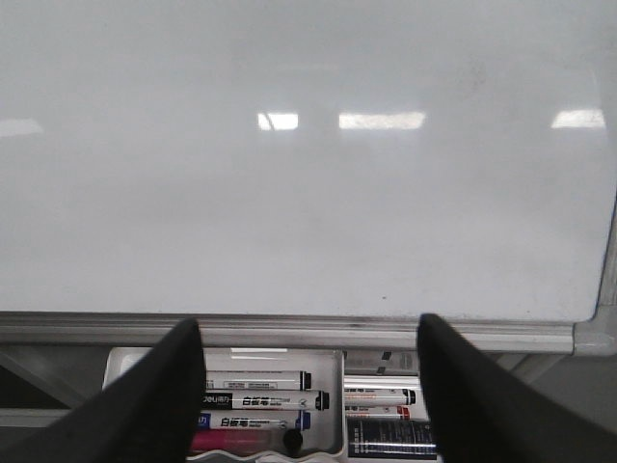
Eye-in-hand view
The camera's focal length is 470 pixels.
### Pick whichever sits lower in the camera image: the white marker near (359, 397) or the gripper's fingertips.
The white marker near (359, 397)

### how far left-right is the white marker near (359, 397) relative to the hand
0.050 metres right

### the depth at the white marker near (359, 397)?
Around 0.473 metres

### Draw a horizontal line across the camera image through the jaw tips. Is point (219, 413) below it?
Yes

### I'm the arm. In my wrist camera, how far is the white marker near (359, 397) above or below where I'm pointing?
0.260 metres down

